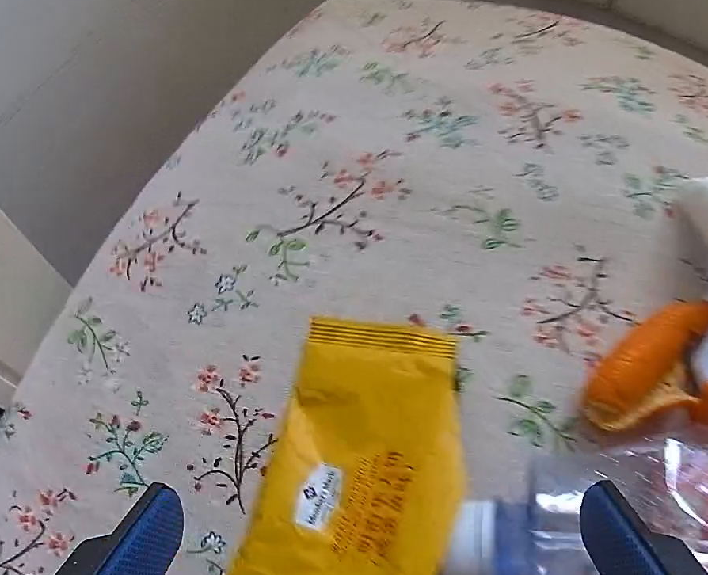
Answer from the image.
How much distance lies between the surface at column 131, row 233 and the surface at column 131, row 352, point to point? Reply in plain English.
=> A string stretched from the surface at column 131, row 233 to the surface at column 131, row 352 would measure 0.069 metres.
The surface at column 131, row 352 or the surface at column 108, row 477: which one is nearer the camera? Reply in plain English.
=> The surface at column 131, row 352 and the surface at column 108, row 477 differ in depth, and the closer of them is the surface at column 108, row 477.
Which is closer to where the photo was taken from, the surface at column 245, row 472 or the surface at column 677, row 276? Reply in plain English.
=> Of the surface at column 245, row 472 and the surface at column 677, row 276, the lower depth value goes to the surface at column 245, row 472.
